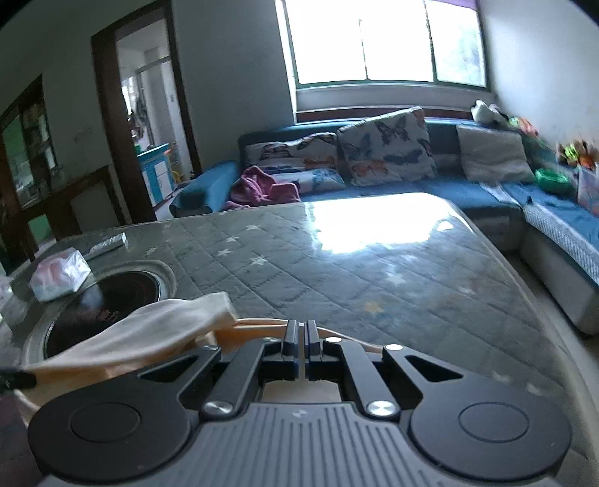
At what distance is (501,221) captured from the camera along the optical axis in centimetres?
119.5

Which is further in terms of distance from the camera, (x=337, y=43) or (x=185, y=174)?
(x=185, y=174)

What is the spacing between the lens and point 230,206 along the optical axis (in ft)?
4.562

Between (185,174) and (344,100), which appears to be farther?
(185,174)

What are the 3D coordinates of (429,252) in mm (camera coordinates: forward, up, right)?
(373, 10, 186)

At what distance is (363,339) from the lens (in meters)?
0.266

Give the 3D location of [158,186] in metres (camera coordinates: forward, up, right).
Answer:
(2.811, 0.831, -1.602)

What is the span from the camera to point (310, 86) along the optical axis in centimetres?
219.4

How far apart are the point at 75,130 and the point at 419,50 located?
3220 millimetres

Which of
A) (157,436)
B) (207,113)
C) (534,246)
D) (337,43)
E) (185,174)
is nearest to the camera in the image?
(157,436)

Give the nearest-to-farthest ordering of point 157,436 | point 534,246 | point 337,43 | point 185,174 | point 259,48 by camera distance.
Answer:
point 157,436, point 534,246, point 259,48, point 337,43, point 185,174

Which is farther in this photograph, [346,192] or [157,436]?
[346,192]

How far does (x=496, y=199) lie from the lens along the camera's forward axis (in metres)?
1.237

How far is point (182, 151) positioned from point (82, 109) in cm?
201.1

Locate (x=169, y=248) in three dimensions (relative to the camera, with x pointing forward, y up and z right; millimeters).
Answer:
(503, 22, -255)

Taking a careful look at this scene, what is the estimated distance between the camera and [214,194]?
1353mm

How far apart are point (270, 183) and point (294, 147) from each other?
317 millimetres

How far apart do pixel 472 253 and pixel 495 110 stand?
2.054 metres

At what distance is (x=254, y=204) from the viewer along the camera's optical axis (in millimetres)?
1416

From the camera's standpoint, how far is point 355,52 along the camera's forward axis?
2.008 metres

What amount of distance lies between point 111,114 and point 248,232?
7.202 feet

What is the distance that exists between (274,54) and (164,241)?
5.585 feet

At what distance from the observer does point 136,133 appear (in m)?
2.756
